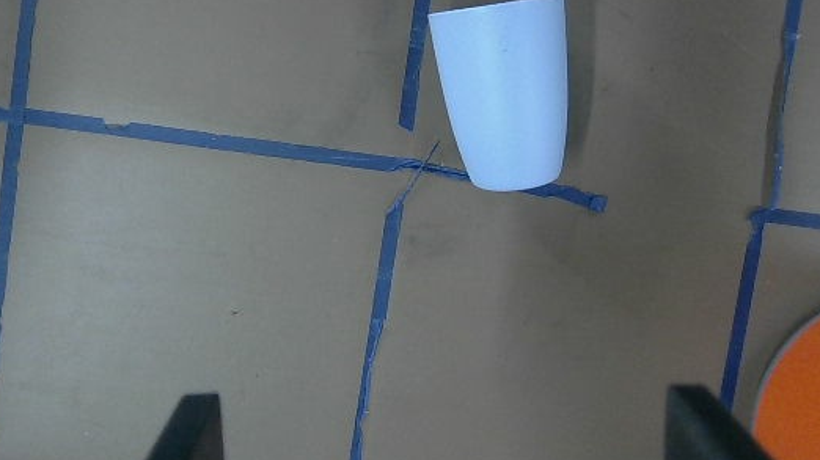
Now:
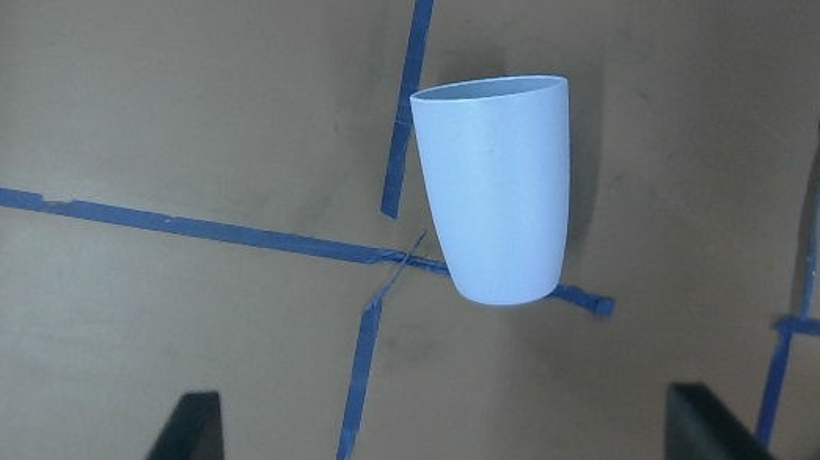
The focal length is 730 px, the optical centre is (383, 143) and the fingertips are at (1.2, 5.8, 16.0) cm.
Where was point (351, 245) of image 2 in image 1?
[374, 155]
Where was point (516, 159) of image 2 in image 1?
[519, 59]
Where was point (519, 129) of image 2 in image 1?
[527, 30]
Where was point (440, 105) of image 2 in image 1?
[455, 15]
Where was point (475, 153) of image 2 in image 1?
[489, 53]
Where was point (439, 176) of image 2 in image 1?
[455, 79]
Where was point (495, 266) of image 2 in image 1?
[507, 155]
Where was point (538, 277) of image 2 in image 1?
[544, 166]
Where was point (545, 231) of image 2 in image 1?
[551, 122]
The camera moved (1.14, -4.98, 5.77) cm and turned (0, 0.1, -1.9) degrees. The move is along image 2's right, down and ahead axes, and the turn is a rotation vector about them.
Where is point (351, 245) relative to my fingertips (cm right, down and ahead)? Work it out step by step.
Same point in image 1: (374, 155)
Lens distortion: small
Without the rotation = (374, 155) rotated by (0, -0.1, 1.9) degrees = (372, 155)
Shift in y = 155 - 245 = -90 px
Pixels from centre = 155 - 143 = 12 px
Depth = (focal length * move down - pixels from centre * move ahead) / shift = (730 * (-4.98) - 12 * 5.77) / (-90) = (-3635.4 - 69.24) / (-90) = -3704.64 / (-90) = 41.2 cm
Right of the camera = (x - centre x) * depth / focal length = (351 - 383) * 41.2 / 730 = -1.8 cm
Down from the camera = (y - centre y) * depth / focal length = (245 - 143) * 41.2 / 730 = 5.8 cm
From the fingertips = (right, down, depth) - fingertips = (-1.8, 5.8, 41.2) - (1.2, 5.8, 16.0) = (-3.0, 0.0, 25.2) cm
Between the fingers? no
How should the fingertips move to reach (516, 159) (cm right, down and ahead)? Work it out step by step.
Same point in image 1: (519, 59)
Lens distortion: small
Without the rotation = (519, 59) rotated by (0, -0.1, 1.9) degrees = (520, 64)
Shift in y = 64 - 159 = -95 px
Pixels from centre = 64 - 143 = -79 px
Depth = (focal length * move down - pixels from centre * move ahead) / shift = (730 * (-4.98) - (-79) * 5.77) / (-95) = (-3635.4 - (-455.83)) / (-95) = -3179.57 / (-95) = 33.5 cm
Right of the camera = (x - centre x) * depth / focal length = (516 - 383) * 33.5 / 730 = 6.1 cm
Down from the camera = (y - centre y) * depth / focal length = (159 - 143) * 33.5 / 730 = 0.7 cm
From the fingertips = (right, down, depth) - fingertips = (6.1, 0.7, 33.5) - (1.2, 5.8, 16.0) = (4.9, -5.1, 17.5) cm
Between the fingers? no
